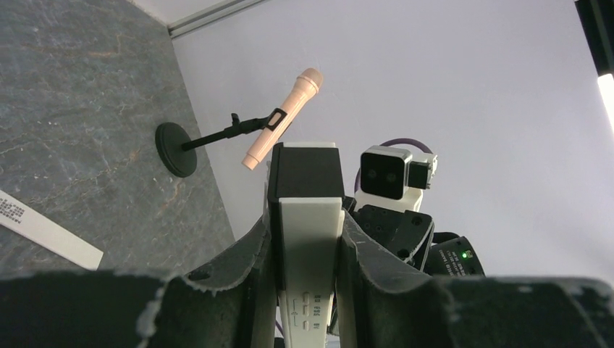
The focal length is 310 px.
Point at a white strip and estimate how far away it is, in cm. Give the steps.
Pixel: (19, 219)
Edges: (39, 244), (52, 222)
Size in pixels = √((52 − 39)² + (244 − 222)²) = 26 px
Real size ≈ 2.6 cm
Distance = focal length × real size / size in pixels = 310 × 2.6 / 26 = 31.0 cm
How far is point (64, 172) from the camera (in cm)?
38.1
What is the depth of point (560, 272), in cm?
74.4
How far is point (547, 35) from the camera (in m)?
0.72
